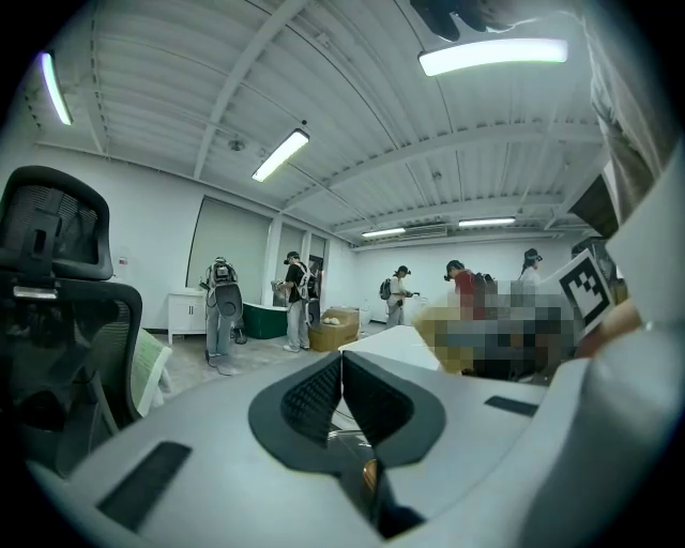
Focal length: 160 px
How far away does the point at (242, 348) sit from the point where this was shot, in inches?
Looks like 86.7 in.
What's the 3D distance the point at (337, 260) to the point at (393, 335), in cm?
It comes to 379.5 cm.
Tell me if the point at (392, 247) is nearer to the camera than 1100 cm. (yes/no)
Yes.
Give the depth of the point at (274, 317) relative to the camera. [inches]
The point at (274, 317) sits about 117.0 in away.
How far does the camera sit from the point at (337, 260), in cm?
Its depth is about 531.1 cm.
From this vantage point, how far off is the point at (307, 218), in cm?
Approximately 424.9 cm.
